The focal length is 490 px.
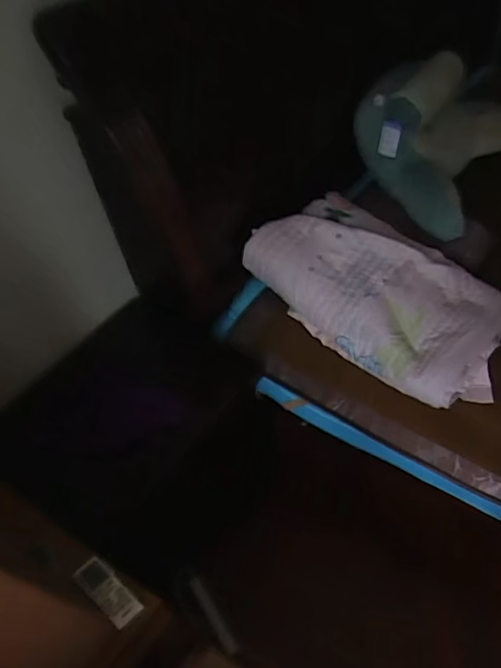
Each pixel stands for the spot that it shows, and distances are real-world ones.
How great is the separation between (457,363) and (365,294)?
276 millimetres

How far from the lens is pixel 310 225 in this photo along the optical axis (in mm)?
1304

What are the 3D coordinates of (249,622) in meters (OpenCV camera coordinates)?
(-0.005, 0.763, 1.171)

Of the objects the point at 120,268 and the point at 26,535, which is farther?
the point at 120,268

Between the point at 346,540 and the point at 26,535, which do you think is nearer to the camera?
the point at 26,535

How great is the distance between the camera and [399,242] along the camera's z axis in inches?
48.59

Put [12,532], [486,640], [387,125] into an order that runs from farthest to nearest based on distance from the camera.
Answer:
[387,125]
[486,640]
[12,532]

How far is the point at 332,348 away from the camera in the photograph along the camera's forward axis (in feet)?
4.065

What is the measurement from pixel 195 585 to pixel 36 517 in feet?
1.748

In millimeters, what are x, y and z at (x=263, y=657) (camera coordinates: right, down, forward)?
(28, 821, 1099)

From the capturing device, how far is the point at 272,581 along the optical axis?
3.982 feet

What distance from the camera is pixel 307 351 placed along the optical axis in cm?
124.0

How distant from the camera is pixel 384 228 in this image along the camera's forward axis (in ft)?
4.493

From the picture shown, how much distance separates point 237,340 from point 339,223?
38.3 centimetres

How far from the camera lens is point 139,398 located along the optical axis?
128.4 centimetres

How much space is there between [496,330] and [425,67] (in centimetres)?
80.9

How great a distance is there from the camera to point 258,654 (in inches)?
43.25

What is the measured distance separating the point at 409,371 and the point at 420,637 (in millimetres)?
713

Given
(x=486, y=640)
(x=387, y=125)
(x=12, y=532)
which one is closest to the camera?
(x=12, y=532)

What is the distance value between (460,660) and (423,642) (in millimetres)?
103

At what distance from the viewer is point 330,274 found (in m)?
1.215

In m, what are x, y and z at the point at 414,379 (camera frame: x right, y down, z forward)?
(0.377, 0.106, 1.063)

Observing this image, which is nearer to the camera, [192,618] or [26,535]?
[26,535]
